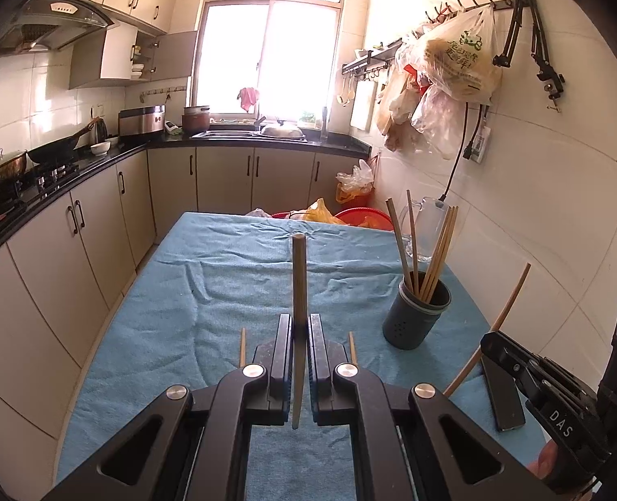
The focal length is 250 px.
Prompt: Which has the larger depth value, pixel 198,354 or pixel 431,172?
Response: Pixel 431,172.

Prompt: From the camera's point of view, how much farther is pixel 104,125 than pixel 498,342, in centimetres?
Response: 98.3 cm.

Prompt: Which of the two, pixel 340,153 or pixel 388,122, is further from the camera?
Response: Pixel 340,153.

